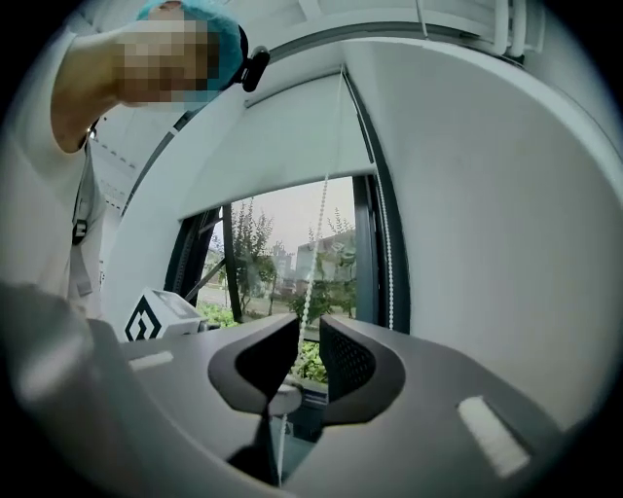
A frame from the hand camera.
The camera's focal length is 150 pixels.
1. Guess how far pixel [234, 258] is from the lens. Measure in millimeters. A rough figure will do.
677 mm.
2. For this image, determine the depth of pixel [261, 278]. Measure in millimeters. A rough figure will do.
636 mm.
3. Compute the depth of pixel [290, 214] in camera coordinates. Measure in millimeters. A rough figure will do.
596 mm.
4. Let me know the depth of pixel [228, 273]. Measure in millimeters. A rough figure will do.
684 mm.
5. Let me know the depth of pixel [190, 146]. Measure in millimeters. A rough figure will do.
500 mm.
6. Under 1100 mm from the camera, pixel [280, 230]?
Yes.
